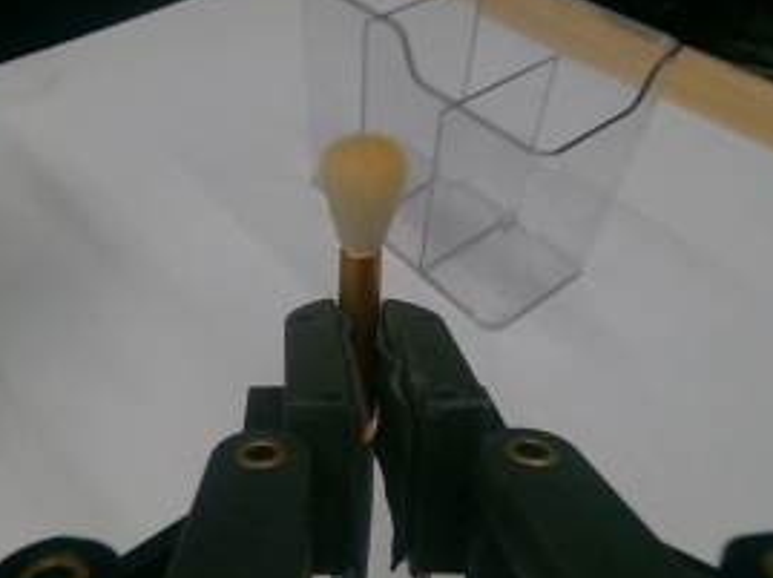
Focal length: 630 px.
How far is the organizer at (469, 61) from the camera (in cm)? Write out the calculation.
Actual size: about 13.4 cm
Edges: (307, 67), (614, 198)
Size in pixels = sqrt((614 - 307)^2 + (198 - 67)^2) = 334 px
Distance from the camera = focal length * actual size / size in pixels = 630 * 13.4 / 334 = 25.3 cm
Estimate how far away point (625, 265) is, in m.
0.272
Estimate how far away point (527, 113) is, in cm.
23.8
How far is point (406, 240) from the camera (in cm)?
26.7
